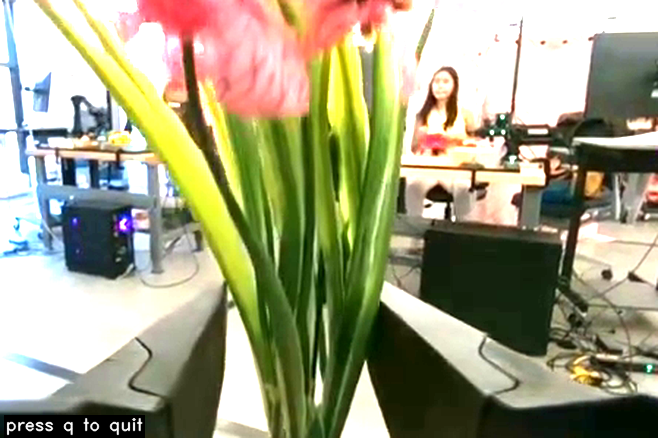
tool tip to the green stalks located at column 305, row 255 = 2.2cm.
